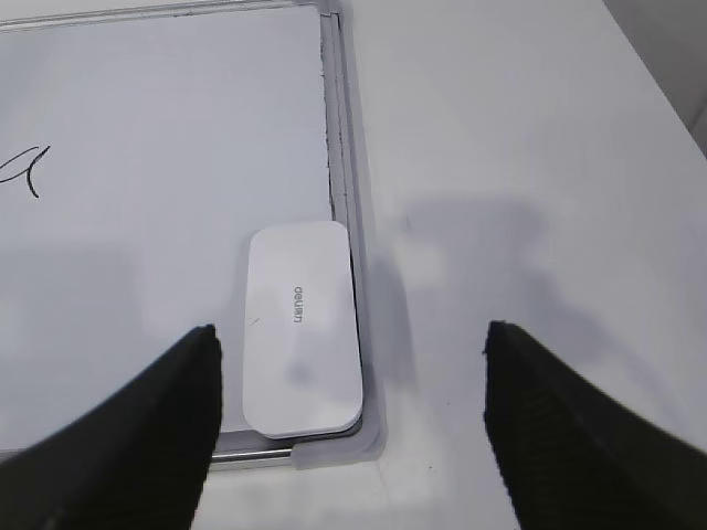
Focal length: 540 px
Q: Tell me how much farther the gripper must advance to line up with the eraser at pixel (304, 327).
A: 14.7 cm.
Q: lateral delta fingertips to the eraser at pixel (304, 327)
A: 2.3 cm left to line up with the eraser at pixel (304, 327).
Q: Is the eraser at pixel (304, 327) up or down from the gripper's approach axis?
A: In the gripper's own frame, pointing straight at the eraser at pixel (304, 327) requires the gripper to move down.
